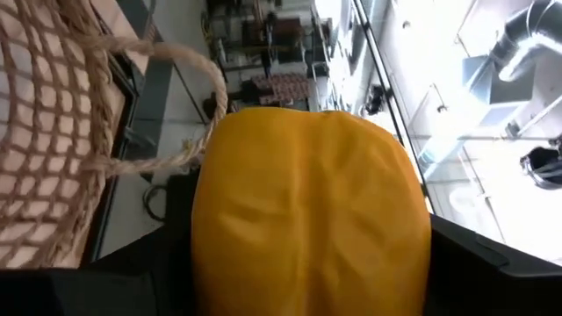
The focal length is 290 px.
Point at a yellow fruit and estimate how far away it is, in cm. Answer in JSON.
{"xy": [306, 211], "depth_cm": 7.2}
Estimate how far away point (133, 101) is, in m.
0.65
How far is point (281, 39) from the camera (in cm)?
460.8
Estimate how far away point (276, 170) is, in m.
0.08
